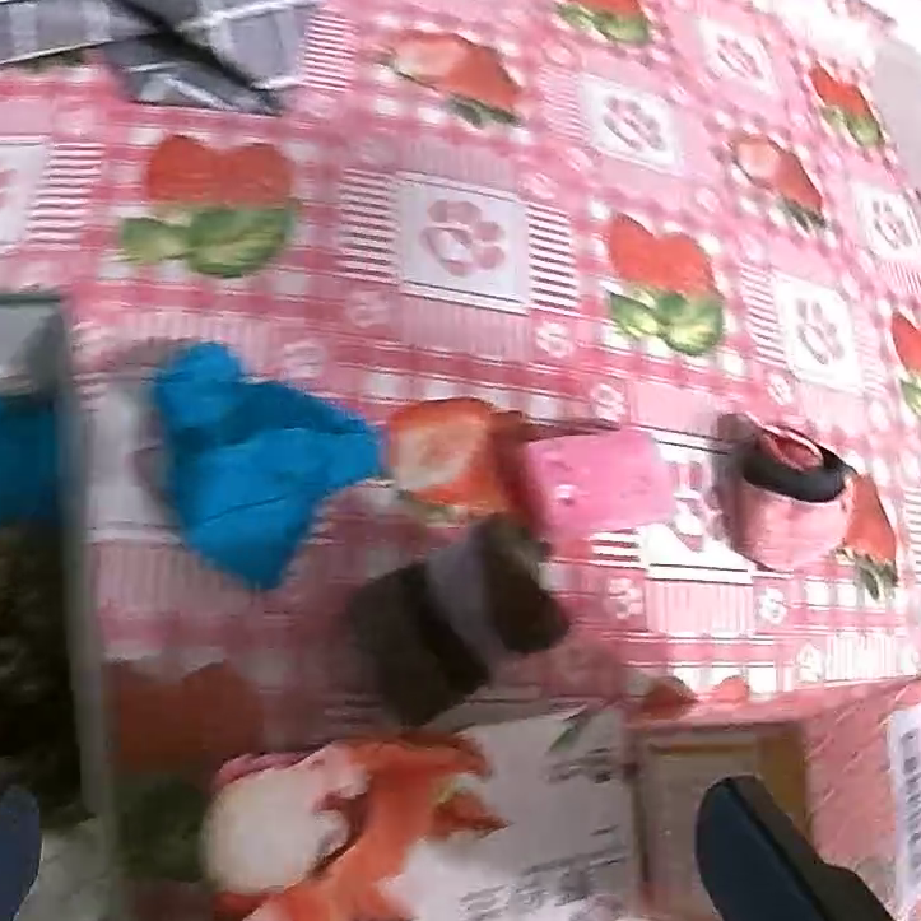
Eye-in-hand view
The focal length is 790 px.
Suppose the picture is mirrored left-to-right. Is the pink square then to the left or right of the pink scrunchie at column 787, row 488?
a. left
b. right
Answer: b
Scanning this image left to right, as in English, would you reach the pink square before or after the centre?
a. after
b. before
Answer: a
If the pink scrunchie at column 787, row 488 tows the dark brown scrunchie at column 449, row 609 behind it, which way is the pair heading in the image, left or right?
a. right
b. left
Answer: a
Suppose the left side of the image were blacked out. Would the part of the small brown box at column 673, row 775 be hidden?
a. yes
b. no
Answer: b
